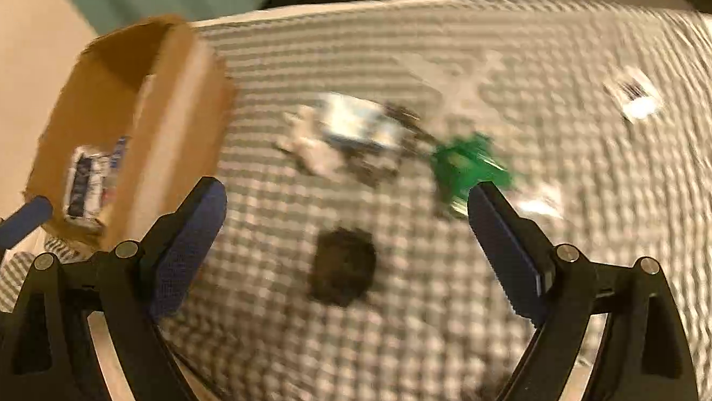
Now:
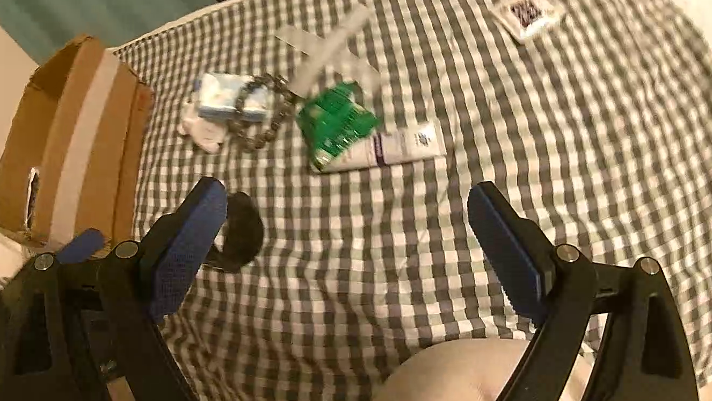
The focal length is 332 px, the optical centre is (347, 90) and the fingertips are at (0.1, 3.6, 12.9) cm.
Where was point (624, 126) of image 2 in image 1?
[691, 208]
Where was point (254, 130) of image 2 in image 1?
[374, 161]
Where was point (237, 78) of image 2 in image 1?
[364, 104]
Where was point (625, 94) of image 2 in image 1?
[695, 181]
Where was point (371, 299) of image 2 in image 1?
[486, 339]
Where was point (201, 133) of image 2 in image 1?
[317, 156]
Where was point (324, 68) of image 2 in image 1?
[454, 110]
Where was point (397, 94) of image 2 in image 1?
[525, 152]
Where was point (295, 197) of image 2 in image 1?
[418, 239]
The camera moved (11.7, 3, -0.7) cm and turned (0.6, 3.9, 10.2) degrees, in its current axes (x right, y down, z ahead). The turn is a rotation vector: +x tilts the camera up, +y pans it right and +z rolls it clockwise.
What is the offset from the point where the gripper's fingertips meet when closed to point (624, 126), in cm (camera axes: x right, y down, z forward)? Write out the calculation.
Same point in image 1: (691, 208)
Lens distortion: too large to triangulate
Depth by eye ~ 20.6 cm
Right of the camera ~ 23.4 cm
Down from the camera ~ 3.0 cm
Offset = (right, down, depth) - fingertips = (23.4, 3.0, 20.6) - (0.1, 3.6, 12.9) = (23.3, -0.6, 7.7) cm
Is that point where the fingertips would close? no
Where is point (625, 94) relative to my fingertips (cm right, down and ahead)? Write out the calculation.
Same point in image 1: (695, 181)
Lens distortion: too large to triangulate
Depth by eye ~ 21.9 cm
Right of the camera ~ 24.9 cm
Down from the camera ~ 0.4 cm
Offset = (right, down, depth) - fingertips = (24.9, 0.4, 21.9) - (0.1, 3.6, 12.9) = (24.8, -3.2, 9.0) cm
Is that point where the fingertips would close? no
